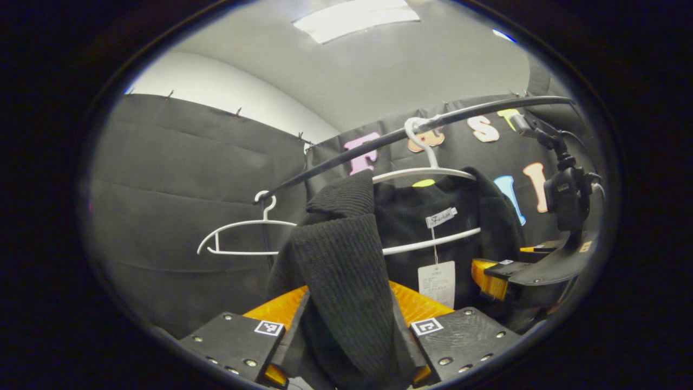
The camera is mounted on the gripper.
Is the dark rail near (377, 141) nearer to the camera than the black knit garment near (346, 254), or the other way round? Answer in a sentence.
Of the black knit garment near (346, 254) and the dark rail near (377, 141), nearest the camera position is the black knit garment.

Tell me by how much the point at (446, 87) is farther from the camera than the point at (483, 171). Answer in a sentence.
Relative to the camera, the point at (446, 87) is deeper than the point at (483, 171) by 999 millimetres.

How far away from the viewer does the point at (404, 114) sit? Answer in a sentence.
From where the picture was taken, the point at (404, 114) is about 1152 millimetres away.

